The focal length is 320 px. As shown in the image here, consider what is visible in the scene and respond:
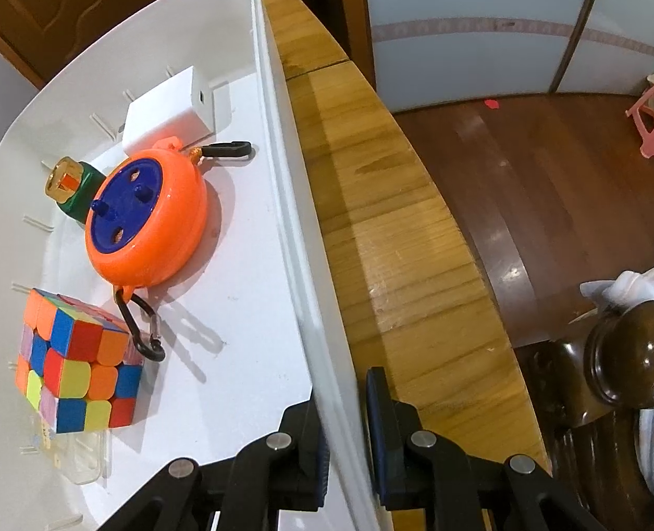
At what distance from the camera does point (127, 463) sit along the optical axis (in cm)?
13.1

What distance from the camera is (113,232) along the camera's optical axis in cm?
13.5

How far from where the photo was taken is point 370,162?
0.519ft

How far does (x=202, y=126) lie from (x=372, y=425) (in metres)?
0.182

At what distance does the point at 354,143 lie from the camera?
16.4cm

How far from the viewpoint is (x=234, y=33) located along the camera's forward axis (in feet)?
0.548

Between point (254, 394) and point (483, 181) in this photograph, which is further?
point (483, 181)

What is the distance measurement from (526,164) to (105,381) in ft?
3.549

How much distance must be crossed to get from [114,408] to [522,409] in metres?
0.193

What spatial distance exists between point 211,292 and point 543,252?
0.878 metres

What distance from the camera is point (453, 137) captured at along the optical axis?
0.898 m

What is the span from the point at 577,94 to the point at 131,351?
5.107 feet

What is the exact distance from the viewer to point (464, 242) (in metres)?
0.136

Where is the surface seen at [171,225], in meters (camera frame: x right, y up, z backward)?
(-0.070, 0.019, -0.132)

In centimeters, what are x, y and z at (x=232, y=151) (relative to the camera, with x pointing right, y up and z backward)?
(-5.3, 6.4, -16.5)

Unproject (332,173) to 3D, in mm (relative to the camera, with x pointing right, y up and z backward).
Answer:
(2, 47, -160)

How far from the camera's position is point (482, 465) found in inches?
2.55

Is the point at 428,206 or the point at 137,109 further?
the point at 137,109

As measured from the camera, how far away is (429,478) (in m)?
0.063

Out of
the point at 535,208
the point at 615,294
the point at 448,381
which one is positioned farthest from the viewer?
the point at 535,208

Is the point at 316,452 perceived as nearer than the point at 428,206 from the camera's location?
Yes

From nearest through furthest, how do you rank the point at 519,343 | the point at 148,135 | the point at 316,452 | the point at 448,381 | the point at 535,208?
the point at 316,452 → the point at 448,381 → the point at 148,135 → the point at 519,343 → the point at 535,208

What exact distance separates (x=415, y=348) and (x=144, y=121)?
0.656 ft
